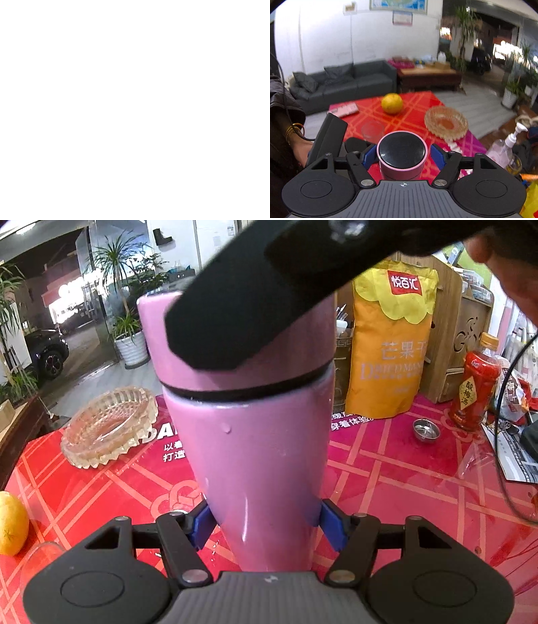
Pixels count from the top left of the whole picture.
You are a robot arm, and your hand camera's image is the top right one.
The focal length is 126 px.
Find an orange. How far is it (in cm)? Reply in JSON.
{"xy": [391, 103], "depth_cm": 55.2}
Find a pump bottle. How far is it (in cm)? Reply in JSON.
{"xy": [504, 149], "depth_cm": 24.7}
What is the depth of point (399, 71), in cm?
206.1
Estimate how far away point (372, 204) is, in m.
0.04
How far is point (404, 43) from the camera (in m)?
2.21
